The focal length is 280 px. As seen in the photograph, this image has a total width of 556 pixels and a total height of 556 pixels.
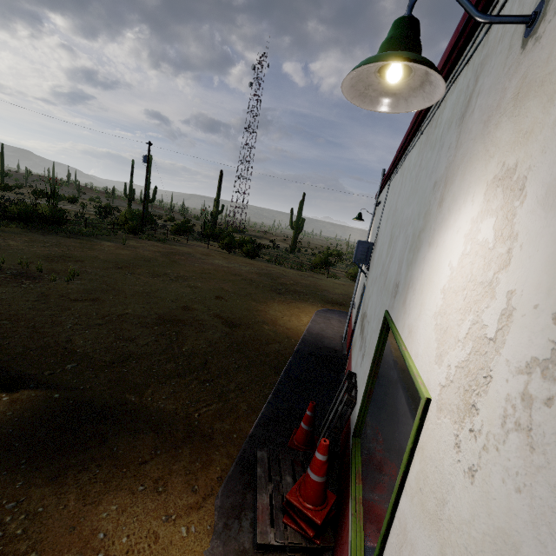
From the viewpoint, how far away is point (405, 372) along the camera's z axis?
6.60 feet

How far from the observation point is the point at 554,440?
0.61m

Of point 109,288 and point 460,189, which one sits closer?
point 460,189

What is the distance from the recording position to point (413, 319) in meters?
1.92

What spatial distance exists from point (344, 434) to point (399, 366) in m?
2.55

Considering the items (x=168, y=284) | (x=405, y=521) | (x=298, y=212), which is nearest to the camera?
(x=405, y=521)

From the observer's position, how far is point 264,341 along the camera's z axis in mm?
7902

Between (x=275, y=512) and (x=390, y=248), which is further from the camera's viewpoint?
(x=390, y=248)

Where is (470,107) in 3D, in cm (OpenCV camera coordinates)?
(120, -107, 174)

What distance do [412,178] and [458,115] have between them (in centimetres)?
144

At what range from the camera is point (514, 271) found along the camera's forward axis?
2.92 ft

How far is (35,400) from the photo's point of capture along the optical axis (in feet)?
13.7

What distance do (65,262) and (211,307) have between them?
741 centimetres

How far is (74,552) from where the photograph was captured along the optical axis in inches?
98.7

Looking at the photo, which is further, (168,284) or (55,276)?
(168,284)

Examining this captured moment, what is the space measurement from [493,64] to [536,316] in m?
1.54

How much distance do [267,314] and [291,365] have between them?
371 centimetres

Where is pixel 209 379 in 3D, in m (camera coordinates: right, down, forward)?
(-1.36, 2.02, 5.54)

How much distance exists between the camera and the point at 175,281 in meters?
12.3

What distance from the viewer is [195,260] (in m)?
18.9

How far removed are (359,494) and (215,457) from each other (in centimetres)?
214

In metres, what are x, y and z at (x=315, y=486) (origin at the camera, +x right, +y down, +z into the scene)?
(0.39, 2.15, 2.87)

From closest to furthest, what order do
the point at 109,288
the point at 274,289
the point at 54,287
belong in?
the point at 54,287
the point at 109,288
the point at 274,289
